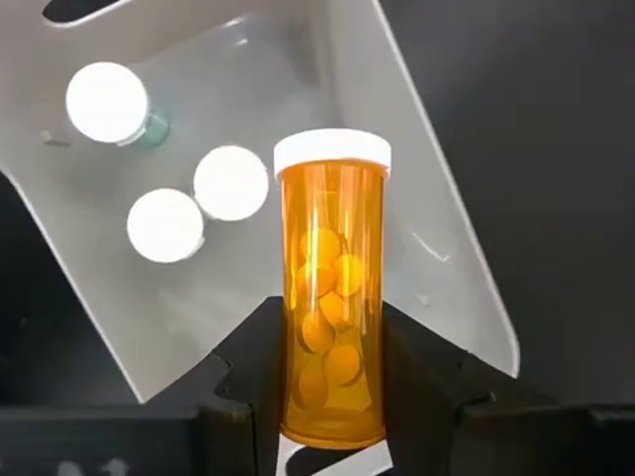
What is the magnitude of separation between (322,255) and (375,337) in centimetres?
2.0

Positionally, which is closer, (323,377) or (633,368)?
(323,377)

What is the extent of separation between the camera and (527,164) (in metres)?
0.235

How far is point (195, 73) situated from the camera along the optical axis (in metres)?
0.202

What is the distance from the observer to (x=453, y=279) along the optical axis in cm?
23.6

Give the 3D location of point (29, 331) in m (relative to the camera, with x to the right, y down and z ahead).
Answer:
(-0.146, 0.047, 0.206)

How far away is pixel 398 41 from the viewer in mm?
215

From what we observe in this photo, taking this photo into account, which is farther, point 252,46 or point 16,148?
point 252,46

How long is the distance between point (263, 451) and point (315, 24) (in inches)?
7.70

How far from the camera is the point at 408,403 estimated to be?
77mm

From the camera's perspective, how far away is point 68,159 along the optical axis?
194mm

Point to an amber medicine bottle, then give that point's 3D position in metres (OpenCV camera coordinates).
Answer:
(332, 337), at (0.003, 0.020, 0.086)

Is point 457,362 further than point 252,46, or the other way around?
point 252,46

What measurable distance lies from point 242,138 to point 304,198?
0.130 m

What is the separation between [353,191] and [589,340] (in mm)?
234

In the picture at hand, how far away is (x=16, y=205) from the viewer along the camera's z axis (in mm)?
197

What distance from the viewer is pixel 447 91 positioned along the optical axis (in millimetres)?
223

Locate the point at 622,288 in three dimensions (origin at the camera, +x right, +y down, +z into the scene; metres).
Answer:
(0.174, 0.029, 0.255)
